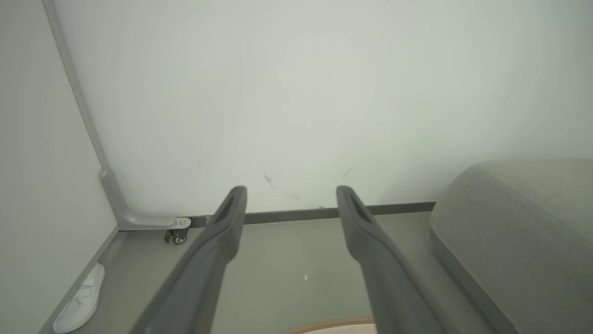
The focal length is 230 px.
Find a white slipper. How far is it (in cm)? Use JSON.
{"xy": [77, 312], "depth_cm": 47.9}
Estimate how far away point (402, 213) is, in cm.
89.0
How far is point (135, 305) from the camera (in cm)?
53.6
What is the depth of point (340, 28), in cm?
54.8
